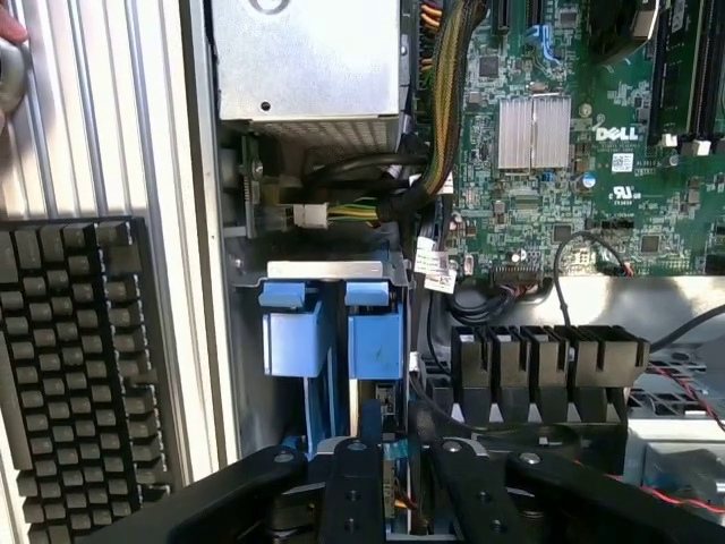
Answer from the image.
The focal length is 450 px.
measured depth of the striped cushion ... not in view
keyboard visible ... yep
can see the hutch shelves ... nope
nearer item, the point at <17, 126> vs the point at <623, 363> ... the point at <623, 363>
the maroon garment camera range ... not in this picture
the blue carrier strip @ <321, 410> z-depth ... 225 millimeters
